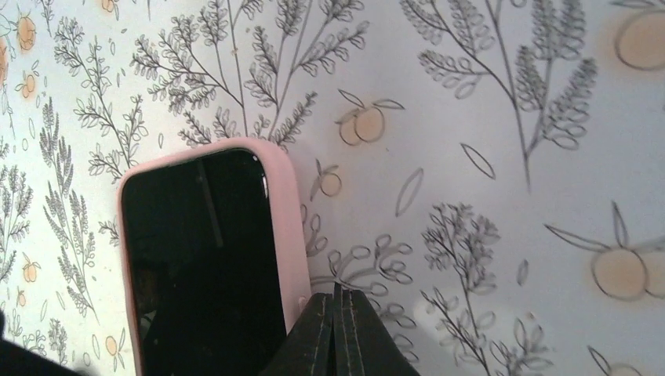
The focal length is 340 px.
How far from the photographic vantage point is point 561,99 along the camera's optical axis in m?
0.073

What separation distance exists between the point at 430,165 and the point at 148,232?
0.097 m

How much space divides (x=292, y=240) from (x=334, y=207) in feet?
0.051

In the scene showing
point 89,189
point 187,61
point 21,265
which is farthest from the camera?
point 21,265

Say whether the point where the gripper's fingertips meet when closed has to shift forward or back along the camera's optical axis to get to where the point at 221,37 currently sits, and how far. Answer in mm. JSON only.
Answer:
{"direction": "forward", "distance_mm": 20}

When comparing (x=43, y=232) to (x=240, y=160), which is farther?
(x=43, y=232)

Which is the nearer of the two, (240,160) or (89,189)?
(240,160)

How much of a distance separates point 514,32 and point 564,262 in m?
0.053

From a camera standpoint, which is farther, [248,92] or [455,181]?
[248,92]

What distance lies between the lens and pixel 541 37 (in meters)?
0.074

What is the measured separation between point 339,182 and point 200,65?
6.9 cm

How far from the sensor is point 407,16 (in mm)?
87

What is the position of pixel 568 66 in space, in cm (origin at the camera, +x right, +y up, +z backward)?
(5.1, 2.7, -7.2)

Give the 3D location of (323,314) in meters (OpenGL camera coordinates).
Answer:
(-0.002, -0.029, -0.078)

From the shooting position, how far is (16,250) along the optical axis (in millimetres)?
187

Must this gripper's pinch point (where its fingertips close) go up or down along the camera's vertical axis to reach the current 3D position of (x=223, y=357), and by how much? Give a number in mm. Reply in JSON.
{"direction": "down", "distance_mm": 18}

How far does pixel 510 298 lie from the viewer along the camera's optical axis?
7.9cm

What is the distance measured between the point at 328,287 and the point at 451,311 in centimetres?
3.5

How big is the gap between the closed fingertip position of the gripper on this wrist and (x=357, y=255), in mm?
16

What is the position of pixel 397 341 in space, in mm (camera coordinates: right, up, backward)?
(17, -41, -92)

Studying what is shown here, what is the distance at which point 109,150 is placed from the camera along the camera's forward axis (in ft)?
0.478

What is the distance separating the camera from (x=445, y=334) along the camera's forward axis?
8.6 centimetres

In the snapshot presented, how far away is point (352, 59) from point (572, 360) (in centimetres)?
9.1

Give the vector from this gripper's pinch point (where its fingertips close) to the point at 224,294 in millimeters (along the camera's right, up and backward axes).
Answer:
(-35, 2, -7)

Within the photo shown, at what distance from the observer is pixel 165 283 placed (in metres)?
0.114

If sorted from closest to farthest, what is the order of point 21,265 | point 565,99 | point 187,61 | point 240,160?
point 565,99 → point 240,160 → point 187,61 → point 21,265

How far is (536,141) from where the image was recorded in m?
0.076
